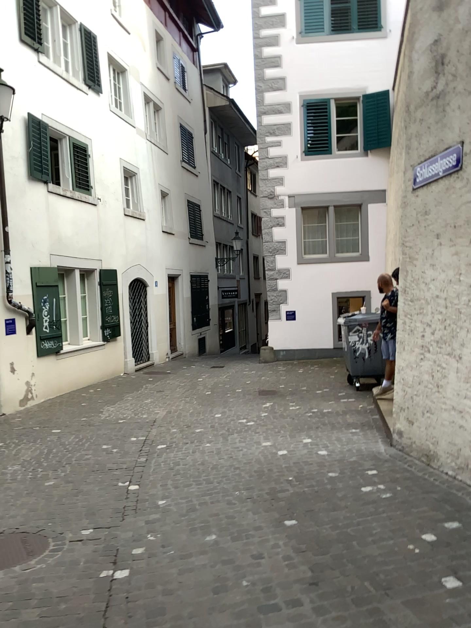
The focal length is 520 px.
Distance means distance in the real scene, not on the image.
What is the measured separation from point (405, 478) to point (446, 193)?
245 cm

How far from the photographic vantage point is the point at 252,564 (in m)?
3.07

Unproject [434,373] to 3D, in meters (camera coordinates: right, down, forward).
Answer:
(1.73, 0.57, 4.52)

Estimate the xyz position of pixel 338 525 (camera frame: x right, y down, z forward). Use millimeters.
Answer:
(714, 1494, 3570)

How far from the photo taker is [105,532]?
3752 millimetres

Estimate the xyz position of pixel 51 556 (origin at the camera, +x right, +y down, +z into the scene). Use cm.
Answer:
(-118, 160, 334)

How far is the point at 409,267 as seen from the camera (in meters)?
4.85

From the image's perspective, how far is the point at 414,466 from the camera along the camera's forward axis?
15.7ft

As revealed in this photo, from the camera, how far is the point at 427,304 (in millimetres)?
4660

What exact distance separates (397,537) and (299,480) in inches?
55.5

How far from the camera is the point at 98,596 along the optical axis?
9.34ft

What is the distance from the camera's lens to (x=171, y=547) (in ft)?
11.2

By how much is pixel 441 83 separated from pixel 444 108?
0.23 metres

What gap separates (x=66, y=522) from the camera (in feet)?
13.0

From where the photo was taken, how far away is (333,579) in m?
2.82
